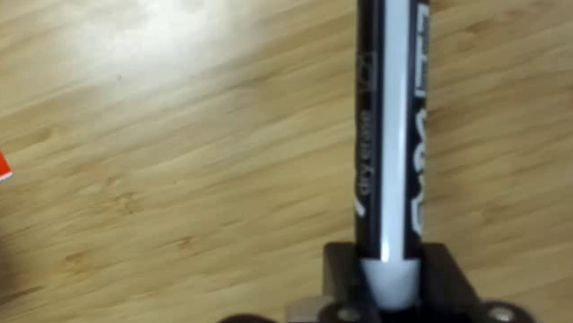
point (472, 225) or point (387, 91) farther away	point (472, 225)
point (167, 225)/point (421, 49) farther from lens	point (167, 225)
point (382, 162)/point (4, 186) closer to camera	point (382, 162)
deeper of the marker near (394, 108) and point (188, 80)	point (188, 80)
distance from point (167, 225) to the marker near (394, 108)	12.2 cm
